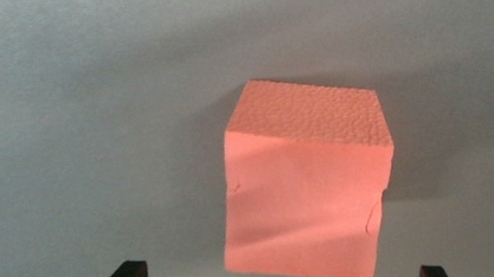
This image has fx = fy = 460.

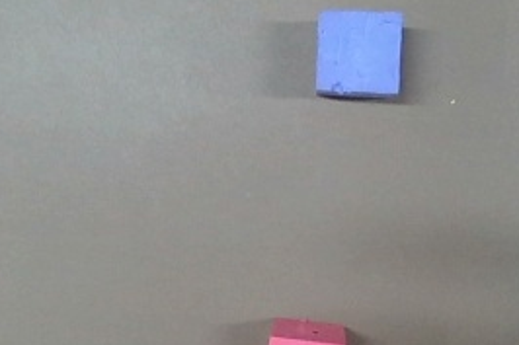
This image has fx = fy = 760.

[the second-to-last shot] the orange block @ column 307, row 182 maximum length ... 8.0 cm
